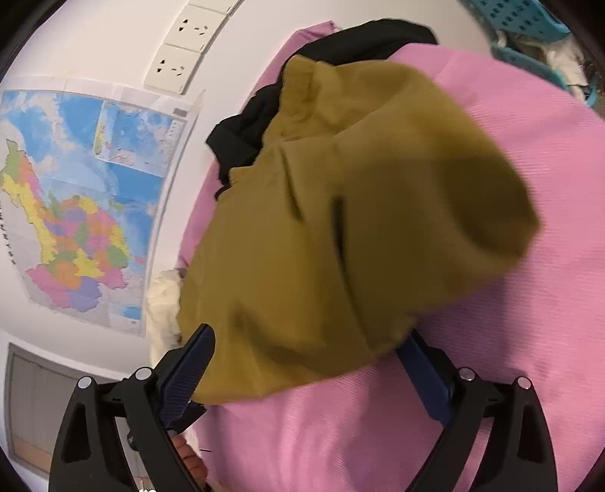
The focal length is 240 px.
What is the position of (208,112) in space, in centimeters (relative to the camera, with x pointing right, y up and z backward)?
(-17.1, 24.8, -37.0)

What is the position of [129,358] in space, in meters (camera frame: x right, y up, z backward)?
(-0.960, -0.600, -0.966)

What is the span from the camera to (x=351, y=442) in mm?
120

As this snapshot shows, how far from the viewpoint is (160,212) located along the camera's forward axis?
1.594 ft

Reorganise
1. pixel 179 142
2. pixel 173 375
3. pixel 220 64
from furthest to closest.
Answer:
pixel 179 142
pixel 220 64
pixel 173 375

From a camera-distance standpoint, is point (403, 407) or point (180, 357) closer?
point (180, 357)

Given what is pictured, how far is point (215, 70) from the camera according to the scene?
316mm

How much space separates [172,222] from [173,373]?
0.52 meters

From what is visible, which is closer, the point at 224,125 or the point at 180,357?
the point at 180,357

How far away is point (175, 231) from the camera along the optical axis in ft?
1.75

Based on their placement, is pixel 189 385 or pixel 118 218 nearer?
pixel 189 385

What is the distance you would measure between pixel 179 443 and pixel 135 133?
55.1 cm

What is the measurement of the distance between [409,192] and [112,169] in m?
0.55

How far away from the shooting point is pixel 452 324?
0.300 feet

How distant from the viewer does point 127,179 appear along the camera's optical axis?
0.40m

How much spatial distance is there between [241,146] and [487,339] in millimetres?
346

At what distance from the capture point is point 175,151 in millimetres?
402

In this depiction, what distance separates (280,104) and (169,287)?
477 mm

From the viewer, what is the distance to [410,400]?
10.3cm

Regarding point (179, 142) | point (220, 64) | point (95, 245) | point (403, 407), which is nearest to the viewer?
point (403, 407)

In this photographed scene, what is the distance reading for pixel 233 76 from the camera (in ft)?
1.09

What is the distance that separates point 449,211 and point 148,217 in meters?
0.59

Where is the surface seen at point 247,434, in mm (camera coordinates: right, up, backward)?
(-67, -225, -219)
